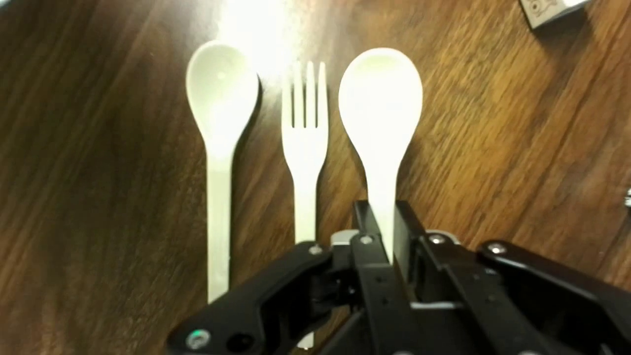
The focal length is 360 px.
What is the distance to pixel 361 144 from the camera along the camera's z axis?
0.584 feet

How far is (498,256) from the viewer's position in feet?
0.38

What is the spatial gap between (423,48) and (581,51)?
88 millimetres

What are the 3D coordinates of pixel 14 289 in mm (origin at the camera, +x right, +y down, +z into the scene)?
(-165, 60, 197)

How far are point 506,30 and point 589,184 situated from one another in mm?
97

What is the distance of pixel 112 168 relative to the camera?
0.20 m

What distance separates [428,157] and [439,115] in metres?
0.02

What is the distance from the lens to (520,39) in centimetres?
19.9

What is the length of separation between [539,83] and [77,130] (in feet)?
0.83

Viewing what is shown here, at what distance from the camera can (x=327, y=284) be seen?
12.1 cm

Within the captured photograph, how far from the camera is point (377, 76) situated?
0.18 m

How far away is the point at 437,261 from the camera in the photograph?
0.368 feet

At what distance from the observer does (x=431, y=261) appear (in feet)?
0.38

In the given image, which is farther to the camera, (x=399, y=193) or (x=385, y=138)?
(x=399, y=193)

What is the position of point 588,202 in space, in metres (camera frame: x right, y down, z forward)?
(0.151, 0.013, 0.202)

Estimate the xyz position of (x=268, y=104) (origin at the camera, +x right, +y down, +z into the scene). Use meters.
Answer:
(-0.027, -0.041, 0.197)

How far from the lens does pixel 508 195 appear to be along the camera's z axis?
0.20 metres

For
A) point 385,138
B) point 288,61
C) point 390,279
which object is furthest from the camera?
point 288,61

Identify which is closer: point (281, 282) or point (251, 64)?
point (281, 282)

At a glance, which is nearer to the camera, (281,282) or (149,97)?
(281,282)

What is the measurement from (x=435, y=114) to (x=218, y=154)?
11.9cm

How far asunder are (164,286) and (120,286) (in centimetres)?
2.4

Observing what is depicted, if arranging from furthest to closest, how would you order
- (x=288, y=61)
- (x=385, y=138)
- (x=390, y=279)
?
(x=288, y=61)
(x=385, y=138)
(x=390, y=279)
